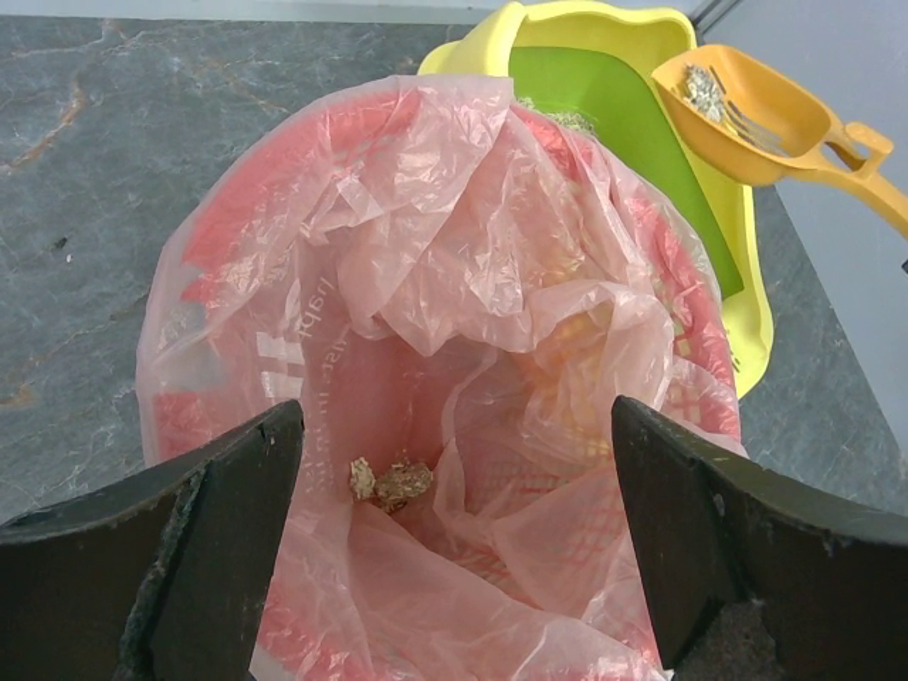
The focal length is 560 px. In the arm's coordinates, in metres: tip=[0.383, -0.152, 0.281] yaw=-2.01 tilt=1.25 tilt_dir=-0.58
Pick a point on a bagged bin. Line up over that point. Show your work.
Bagged bin: at (427, 263)
Where the gripper would land: (323, 482)
Error right in the image ≈ 0.021 m
Error up in the image ≈ 0.092 m
Image right, in the arm's axes = (cos(yaw), sin(yaw)) = (cos(-2.01), sin(-2.01)) = (-0.425, -0.905)
Image up, in the arm's axes = (-sin(yaw), cos(yaw)) = (0.905, -0.425)
Move = error right × image right + error up × image up = 0.021 × (-0.425, -0.905) + 0.092 × (0.905, -0.425) = (0.074, -0.058) m
Goal = tip + move = (0.383, -0.152) + (0.074, -0.058) = (0.457, -0.210) m
Length of the move = √(0.074² + (-0.058)²) = 0.094 m
Lined up already (within 0.02 m)? 0.094 ≥ 0.02, so no
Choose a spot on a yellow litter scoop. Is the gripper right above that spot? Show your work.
Yellow litter scoop: at (745, 119)
Where the gripper would land: (323, 482)
Error right in the image ≈ 0.238 m
Error up in the image ≈ 0.234 m
Image right, in the arm's axes = (cos(yaw), sin(yaw)) = (cos(-2.01), sin(-2.01)) = (-0.425, -0.905)
Image up, in the arm's axes = (-sin(yaw), cos(yaw)) = (0.905, -0.425)
Move = error right × image right + error up × image up = 0.238 × (-0.425, -0.905) + 0.234 × (0.905, -0.425) = (0.111, -0.315) m
Goal = tip + move = (0.383, -0.152) + (0.111, -0.315) = (0.494, -0.467) m
Length of the move = √(0.111² + (-0.315)²) = 0.334 m
Lined up (within 0.02 m)? 0.334 ≥ 0.02, so no
